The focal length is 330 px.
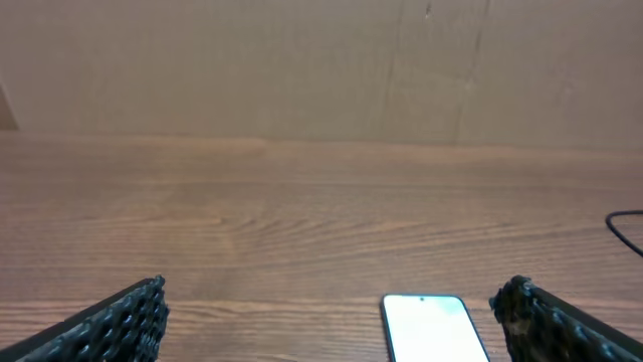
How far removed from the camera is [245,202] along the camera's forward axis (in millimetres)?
429

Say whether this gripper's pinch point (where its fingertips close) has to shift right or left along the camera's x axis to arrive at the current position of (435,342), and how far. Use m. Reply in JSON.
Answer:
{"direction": "right", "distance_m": 0.093}

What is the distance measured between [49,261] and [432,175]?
0.500 metres

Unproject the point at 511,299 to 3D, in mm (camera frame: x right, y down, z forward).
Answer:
(51, 32, 88)

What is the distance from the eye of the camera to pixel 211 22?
52.3 centimetres

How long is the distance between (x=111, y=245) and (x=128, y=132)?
326 mm

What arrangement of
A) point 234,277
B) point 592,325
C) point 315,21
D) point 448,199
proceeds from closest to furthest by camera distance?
point 592,325 < point 234,277 < point 448,199 < point 315,21

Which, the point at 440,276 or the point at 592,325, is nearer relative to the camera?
the point at 592,325

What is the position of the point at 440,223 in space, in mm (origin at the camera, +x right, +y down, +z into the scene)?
(149, 53, 411)

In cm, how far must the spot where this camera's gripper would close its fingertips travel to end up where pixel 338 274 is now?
24.1

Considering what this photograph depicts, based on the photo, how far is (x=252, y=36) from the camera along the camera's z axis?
537 mm

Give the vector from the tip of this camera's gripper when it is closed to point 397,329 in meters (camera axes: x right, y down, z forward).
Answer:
(0.063, 0.089, 0.176)

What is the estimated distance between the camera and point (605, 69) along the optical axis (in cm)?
59.5

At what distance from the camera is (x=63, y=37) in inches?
20.48

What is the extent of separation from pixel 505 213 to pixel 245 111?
450 mm

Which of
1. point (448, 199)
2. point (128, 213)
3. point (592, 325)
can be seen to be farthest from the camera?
point (448, 199)

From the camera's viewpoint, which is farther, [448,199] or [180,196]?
[448,199]

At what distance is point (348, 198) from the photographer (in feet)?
1.476

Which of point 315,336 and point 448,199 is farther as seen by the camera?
point 448,199

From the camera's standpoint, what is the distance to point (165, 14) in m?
0.514

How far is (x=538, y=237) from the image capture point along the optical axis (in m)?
0.397

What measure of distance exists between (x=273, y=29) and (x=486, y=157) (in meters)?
0.437

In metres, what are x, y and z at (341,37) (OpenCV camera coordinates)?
(0.031, -0.241, 0.546)

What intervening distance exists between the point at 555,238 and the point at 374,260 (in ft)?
0.777

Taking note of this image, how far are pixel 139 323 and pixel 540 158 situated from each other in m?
0.703

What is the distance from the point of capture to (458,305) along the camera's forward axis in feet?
0.969

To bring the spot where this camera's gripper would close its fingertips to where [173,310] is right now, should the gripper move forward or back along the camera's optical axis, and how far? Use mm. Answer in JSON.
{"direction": "forward", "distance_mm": 186}
